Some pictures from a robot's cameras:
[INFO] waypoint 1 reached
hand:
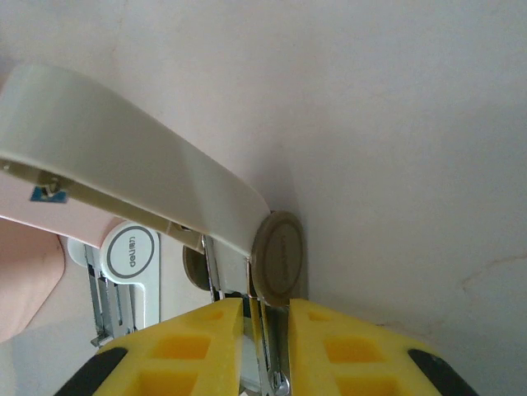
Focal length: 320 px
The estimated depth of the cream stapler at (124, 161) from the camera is 5.4 cm.
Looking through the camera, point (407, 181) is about 8.1 cm away.
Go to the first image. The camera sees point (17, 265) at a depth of 16.5 cm.
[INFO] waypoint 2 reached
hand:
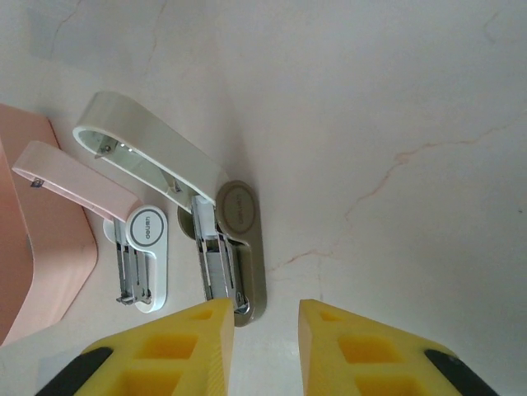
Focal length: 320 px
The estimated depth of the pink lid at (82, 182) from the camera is 15.3 cm.
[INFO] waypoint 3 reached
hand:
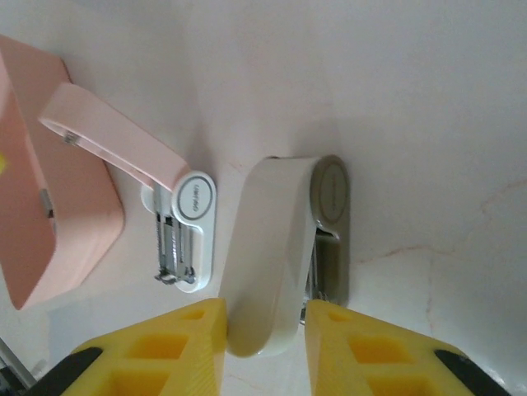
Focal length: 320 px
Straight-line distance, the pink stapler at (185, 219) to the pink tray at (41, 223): 21.5 cm.
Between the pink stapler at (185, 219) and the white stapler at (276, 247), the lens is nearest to the white stapler.
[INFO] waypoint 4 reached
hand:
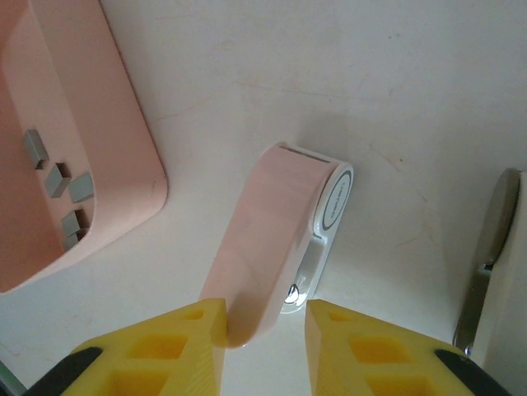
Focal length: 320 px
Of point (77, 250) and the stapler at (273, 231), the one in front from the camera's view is the stapler at (273, 231).
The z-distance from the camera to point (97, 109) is 13.7 cm.
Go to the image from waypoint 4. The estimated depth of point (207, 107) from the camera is 14.6 cm.
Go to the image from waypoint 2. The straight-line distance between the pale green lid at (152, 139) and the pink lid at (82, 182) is 6.3 cm.
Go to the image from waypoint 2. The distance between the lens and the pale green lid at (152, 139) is 11.3 cm.
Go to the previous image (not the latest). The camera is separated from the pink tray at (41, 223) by 28.8 cm.
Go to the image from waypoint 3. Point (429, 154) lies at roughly 10.2 cm from the camera.
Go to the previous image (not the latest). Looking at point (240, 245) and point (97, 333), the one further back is point (97, 333).
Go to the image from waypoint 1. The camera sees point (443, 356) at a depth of 8.0 cm.
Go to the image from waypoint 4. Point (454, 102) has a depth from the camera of 9.7 cm.
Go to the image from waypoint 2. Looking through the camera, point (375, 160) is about 11.6 cm away.
